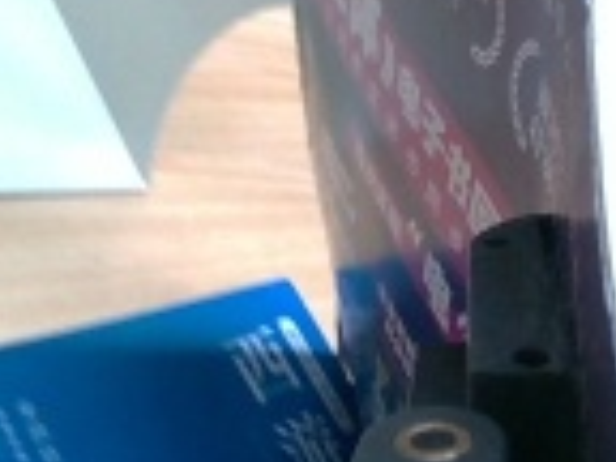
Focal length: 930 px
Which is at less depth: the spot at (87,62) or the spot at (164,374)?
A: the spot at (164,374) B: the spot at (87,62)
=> A
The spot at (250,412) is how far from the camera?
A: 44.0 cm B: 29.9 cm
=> B
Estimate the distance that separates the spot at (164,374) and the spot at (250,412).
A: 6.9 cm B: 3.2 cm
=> B
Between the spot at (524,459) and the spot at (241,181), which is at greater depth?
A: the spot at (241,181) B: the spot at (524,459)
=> A
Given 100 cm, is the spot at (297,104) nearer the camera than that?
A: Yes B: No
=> A
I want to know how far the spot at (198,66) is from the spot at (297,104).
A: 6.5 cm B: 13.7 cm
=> A
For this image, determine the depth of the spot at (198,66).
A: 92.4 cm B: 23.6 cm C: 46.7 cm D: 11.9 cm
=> C
